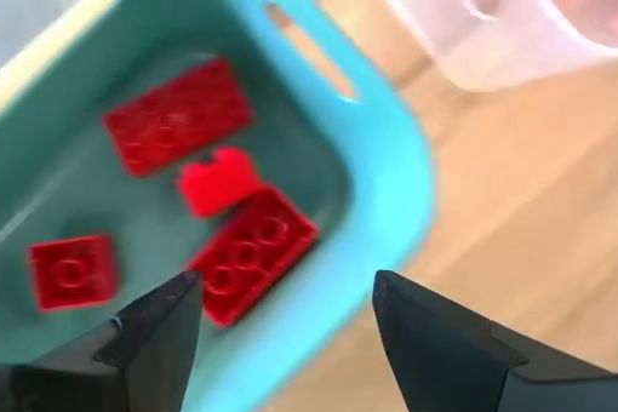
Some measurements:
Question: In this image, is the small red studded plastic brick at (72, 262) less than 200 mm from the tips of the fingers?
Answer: yes

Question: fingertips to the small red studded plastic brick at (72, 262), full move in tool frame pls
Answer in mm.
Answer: 97 mm to the left / 24 mm down / 67 mm forward

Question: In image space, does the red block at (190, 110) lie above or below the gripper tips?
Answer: above

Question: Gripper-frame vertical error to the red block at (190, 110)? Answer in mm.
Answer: 41 mm up

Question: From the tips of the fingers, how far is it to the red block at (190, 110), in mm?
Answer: roughly 112 mm

